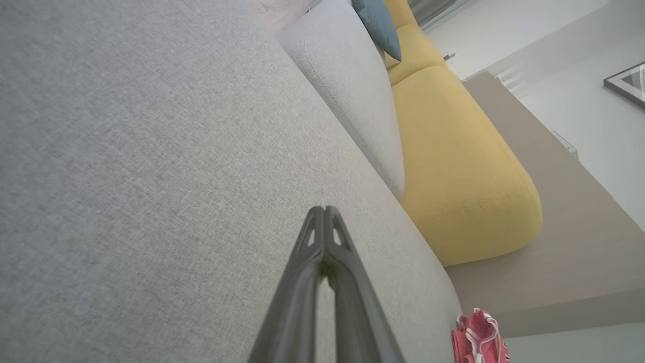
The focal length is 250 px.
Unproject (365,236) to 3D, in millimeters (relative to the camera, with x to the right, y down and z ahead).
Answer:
(55, 57, 322)

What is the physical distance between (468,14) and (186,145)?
10.684ft

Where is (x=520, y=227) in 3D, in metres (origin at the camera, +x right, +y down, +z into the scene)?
(0.589, 0.106, 0.717)

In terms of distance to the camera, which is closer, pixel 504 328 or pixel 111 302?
pixel 111 302

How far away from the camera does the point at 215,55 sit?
0.741 ft

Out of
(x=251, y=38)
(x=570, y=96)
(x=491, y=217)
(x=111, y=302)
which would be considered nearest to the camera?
(x=111, y=302)

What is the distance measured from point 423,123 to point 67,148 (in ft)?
3.795

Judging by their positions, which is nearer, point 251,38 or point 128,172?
point 128,172

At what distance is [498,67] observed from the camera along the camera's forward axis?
1.596m

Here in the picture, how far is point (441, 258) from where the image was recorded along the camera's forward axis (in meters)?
0.872

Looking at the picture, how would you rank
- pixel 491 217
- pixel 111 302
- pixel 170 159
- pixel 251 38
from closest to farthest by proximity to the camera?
pixel 111 302 → pixel 170 159 → pixel 251 38 → pixel 491 217

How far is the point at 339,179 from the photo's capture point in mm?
325

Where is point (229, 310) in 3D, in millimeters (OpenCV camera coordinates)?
(-60, 76, 156)

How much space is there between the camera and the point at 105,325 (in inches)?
4.29

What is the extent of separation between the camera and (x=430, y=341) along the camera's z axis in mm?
374

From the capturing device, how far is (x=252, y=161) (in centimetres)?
21.0

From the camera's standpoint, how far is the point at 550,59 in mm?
1519

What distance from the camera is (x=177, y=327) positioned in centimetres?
13.1

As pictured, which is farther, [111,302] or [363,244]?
[363,244]

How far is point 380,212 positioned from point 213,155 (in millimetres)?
283

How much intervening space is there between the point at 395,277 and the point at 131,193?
32.5 cm

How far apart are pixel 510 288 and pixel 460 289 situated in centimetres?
14.9

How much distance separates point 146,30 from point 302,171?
17.1cm
